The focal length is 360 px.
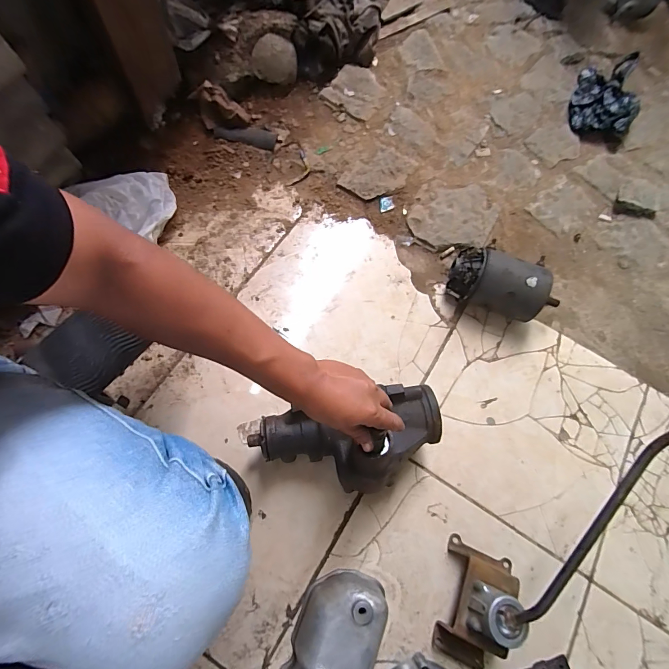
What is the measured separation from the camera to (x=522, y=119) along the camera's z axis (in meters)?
0.872

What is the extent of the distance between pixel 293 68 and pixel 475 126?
439 millimetres

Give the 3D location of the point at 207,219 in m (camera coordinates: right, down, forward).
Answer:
(-0.263, -0.239, 0.745)

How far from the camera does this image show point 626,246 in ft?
2.599

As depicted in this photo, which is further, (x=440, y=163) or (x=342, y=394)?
(x=440, y=163)

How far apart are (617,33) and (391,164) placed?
801mm

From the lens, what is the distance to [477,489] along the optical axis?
62.8cm

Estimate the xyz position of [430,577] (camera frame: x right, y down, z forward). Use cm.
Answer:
(15.4, 39.0, 57.7)

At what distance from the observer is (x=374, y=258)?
0.759m

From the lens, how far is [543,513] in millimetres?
620

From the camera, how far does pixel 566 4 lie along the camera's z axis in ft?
3.136

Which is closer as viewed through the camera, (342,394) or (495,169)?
(342,394)

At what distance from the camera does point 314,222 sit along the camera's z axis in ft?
2.548

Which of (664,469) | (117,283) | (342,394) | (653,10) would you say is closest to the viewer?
(117,283)

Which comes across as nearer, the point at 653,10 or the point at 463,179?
the point at 463,179

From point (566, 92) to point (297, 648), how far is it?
4.157ft

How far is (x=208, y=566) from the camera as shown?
0.218m

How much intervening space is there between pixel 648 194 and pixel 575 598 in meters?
0.825

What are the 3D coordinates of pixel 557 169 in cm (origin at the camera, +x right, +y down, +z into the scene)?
(52.2, -38.6, 84.4)

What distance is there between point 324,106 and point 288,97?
0.276 feet

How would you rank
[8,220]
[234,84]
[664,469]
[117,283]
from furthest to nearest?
[234,84]
[664,469]
[117,283]
[8,220]

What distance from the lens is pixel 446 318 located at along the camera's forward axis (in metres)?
0.735

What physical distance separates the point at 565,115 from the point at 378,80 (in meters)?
0.468
